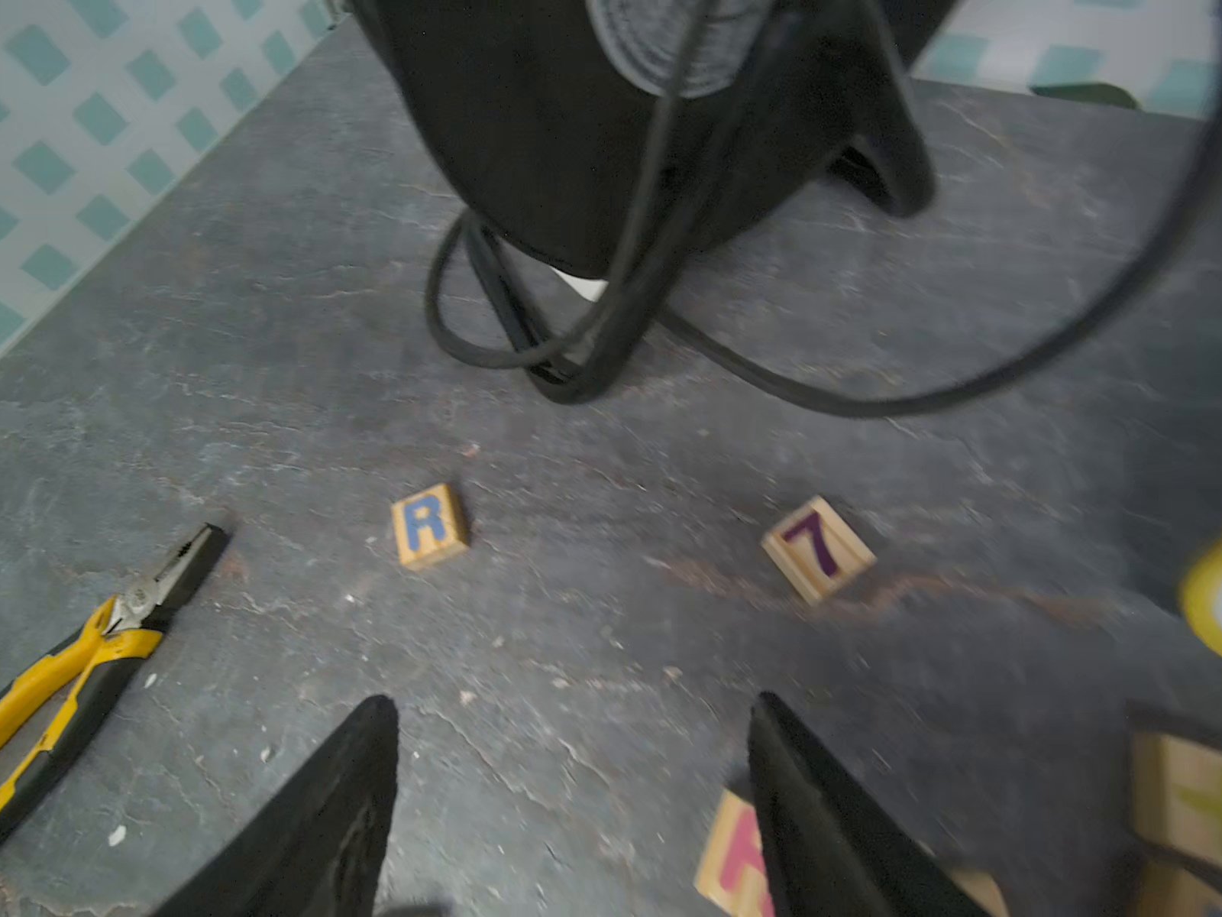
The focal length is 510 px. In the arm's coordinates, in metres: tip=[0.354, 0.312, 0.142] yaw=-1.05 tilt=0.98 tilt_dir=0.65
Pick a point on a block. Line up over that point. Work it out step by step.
Block: at (822, 555)
Where the gripper would land: (635, 745)
Offset right in the picture ≈ 0.080 m
Offset up in the picture ≈ 0.063 m
Picture right, in the arm's axes = (cos(yaw), sin(yaw)) = (cos(-1.05), sin(-1.05)) = (0.498, -0.867)
Picture up, in the arm's axes = (-sin(yaw), cos(yaw)) = (0.867, 0.498)
Move = offset right × picture right + offset up × picture up = 0.080 × (0.498, -0.867) + 0.063 × (0.867, 0.498) = (0.094, -0.038) m
New position = tip + move = (0.354, 0.312) + (0.094, -0.038) = (0.448, 0.274) m
Distance to move = √(0.094² + (-0.038)²) = 0.101 m
Already lined up (within 0.02 m)? 0.101 ≥ 0.02, so no
